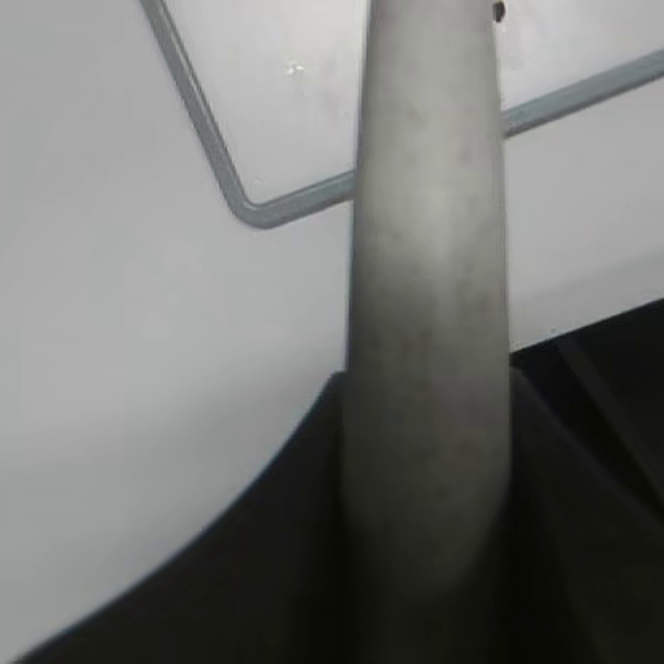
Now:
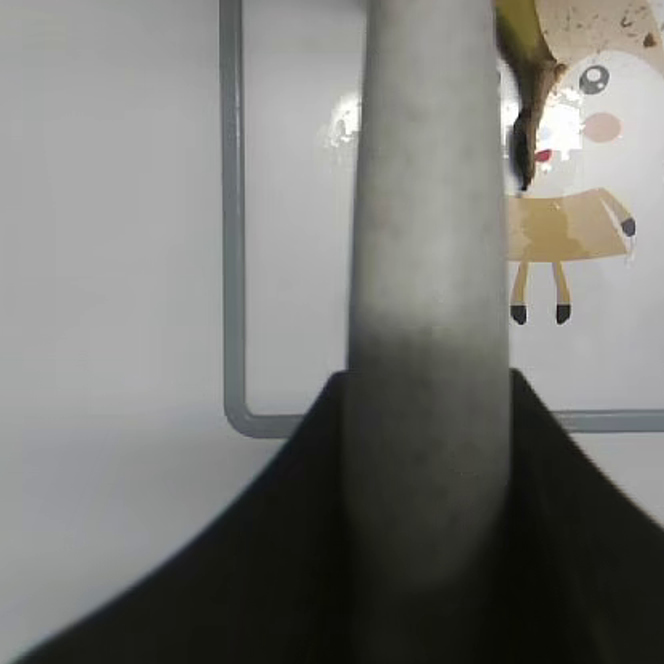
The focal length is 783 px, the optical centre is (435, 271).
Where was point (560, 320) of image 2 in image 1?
[498, 18]
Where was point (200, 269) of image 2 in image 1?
[156, 91]
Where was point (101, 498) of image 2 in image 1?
[154, 325]
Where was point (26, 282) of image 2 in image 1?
[4, 159]
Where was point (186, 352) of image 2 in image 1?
[175, 172]
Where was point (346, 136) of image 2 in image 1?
out of view
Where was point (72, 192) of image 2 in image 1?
[10, 61]
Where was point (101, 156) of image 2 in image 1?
[22, 16]
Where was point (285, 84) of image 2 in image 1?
out of view
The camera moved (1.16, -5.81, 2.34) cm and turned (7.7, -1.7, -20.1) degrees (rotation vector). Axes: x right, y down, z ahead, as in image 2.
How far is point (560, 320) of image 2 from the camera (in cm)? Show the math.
Match in image 1: (498, 18)
Lens distortion: small
Corrected for the turn = (498, 18) rotated by (-7.7, 1.7, 20.1) degrees = (582, 167)
Shift in y = 167 - 320 = -153 px
Pixels from centre = 167 - 271 = -104 px
Depth = (focal length × move down - pixels from centre × move ahead) / shift = (783 × (-5.81) - (-104) × 2.34) / (-153) = (-4549.23 - (-243.36)) / (-153) = -4305.87 / (-153) = 28.1 cm
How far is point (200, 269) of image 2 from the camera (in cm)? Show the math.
Match in image 1: (156, 91)
Lens distortion: small
Corrected for the turn = (156, 91) rotated by (-7.7, 1.7, 20.1) degrees = (247, 121)
Shift in y = 121 - 269 = -148 px
Pixels from centre = 121 - 271 = -150 px
Depth = (focal length × move down - pixels from centre × move ahead) / shift = (783 × (-5.81) - (-150) × 2.34) / (-148) = (-4549.23 - (-351)) / (-148) = -4198.23 / (-148) = 28.4 cm
